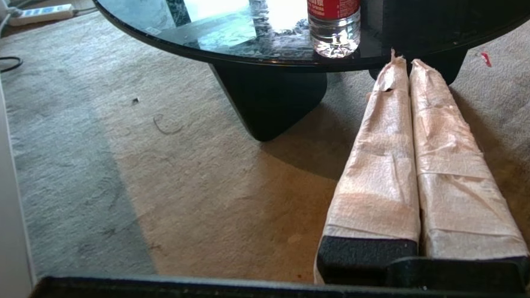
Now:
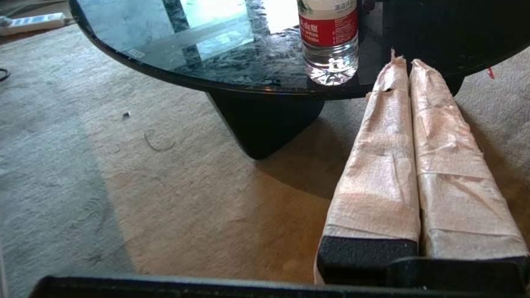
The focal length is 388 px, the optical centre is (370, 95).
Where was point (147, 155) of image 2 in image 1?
[156, 138]
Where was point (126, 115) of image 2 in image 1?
[135, 100]
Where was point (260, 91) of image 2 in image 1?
[269, 63]
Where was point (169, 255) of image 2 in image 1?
[179, 229]
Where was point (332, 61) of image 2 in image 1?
[335, 34]
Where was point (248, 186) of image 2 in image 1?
[253, 167]
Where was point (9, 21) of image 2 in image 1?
[20, 12]
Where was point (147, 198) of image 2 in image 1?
[157, 177]
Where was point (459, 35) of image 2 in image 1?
[454, 15]
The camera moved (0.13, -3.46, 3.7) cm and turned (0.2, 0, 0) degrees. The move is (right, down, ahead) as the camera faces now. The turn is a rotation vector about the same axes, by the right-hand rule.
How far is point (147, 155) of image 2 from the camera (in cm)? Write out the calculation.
Match in image 1: (156, 138)
Lens distortion: small
Without the rotation = (156, 138) rotated by (-0.2, 0, 0) degrees = (156, 139)
Parallax in y = 139 - 155 = -16 px
Pixels from centre = 139 - 95 = 44 px
Depth = (focal length * move down - pixels from centre * move ahead) / parallax = (388 * (-3.46) - 44 * 3.7) / (-16) = (-1342.48 - 162.8) / (-16) = -1505.28 / (-16) = 94.1 cm
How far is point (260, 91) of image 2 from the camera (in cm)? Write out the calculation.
Match in image 1: (269, 63)
Lens distortion: small
Without the rotation = (269, 63) rotated by (-0.2, 0, 0) degrees = (269, 64)
Parallax in y = 64 - 91 = -27 px
Pixels from centre = 64 - 95 = -31 px
Depth = (focal length * move down - pixels from centre * move ahead) / parallax = (388 * (-3.46) - (-31) * 3.7) / (-27) = (-1342.48 - (-114.7)) / (-27) = -1227.78 / (-27) = 45.5 cm
